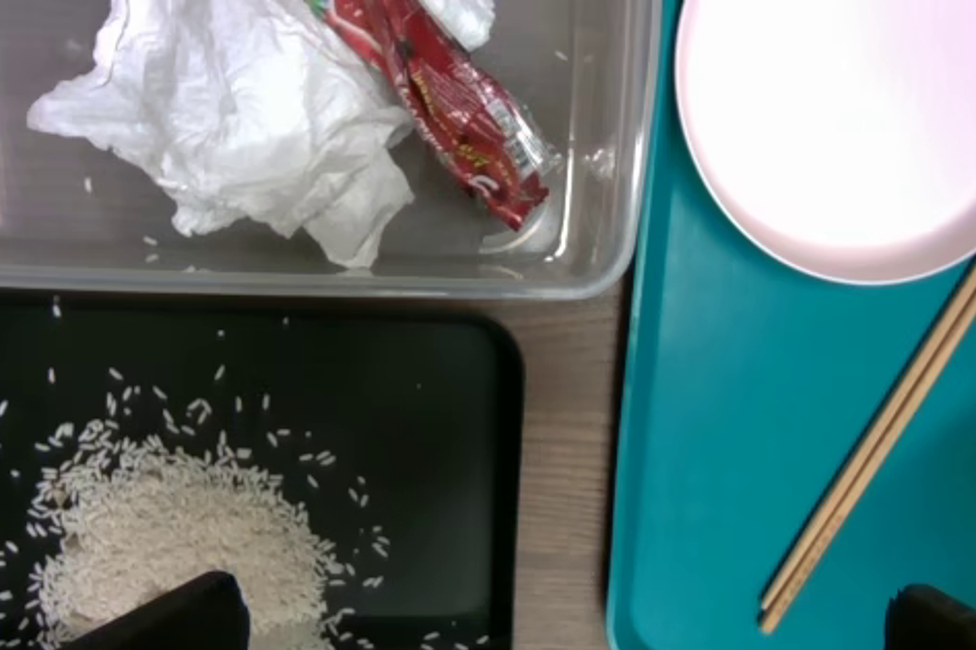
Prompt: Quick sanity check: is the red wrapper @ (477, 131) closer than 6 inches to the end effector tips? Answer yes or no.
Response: No

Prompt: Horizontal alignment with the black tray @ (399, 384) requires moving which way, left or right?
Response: To bring the tool in line with the black tray @ (399, 384), nudge it left.

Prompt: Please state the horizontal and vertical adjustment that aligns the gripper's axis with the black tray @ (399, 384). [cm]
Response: To center the black tray @ (399, 384) on the tool axis, the gripper moves 8 centimetres to the left and 7 centimetres down.

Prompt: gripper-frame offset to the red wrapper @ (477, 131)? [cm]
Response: In the end effector's own frame, reaching the red wrapper @ (477, 131) takes a move of 4 centimetres to the left, 4 centimetres up and 21 centimetres forward.

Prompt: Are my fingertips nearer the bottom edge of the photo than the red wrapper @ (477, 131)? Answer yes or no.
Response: Yes.

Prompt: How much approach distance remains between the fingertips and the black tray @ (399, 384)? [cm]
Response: Along where the gripper points, the separation between its tips and the black tray @ (399, 384) is 21 centimetres.

